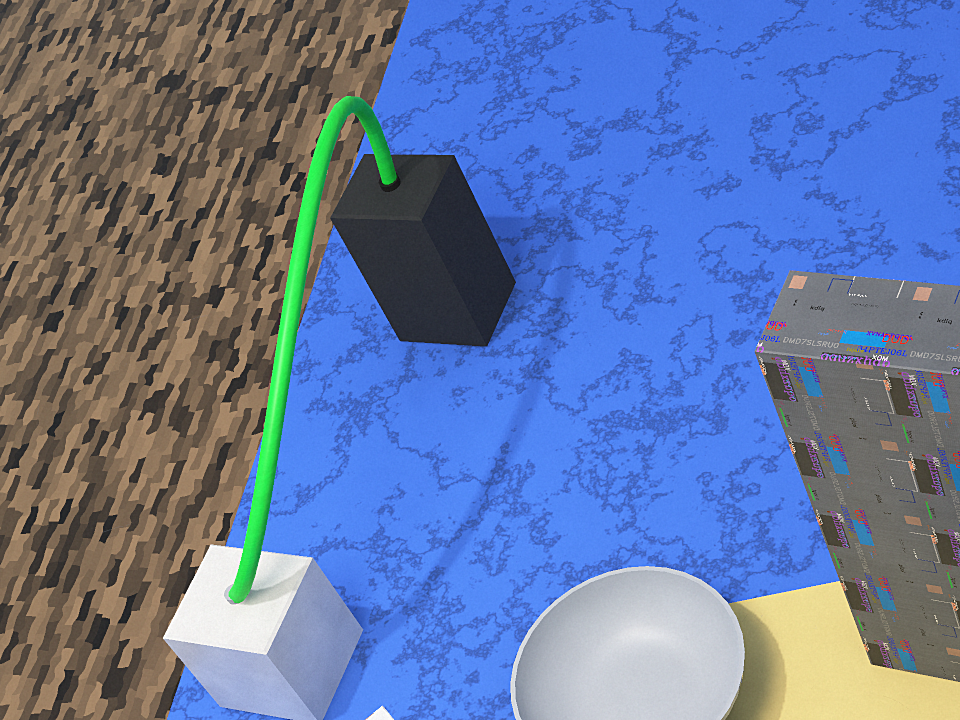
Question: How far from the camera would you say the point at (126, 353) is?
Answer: 9.5 feet.

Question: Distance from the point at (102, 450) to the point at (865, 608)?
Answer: 6.0 feet.

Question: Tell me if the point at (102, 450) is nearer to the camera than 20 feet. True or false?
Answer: True.

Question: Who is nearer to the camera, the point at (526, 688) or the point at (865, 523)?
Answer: The point at (865, 523).

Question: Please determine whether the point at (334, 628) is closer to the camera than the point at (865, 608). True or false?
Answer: False.

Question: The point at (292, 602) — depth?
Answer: 4.0 feet.

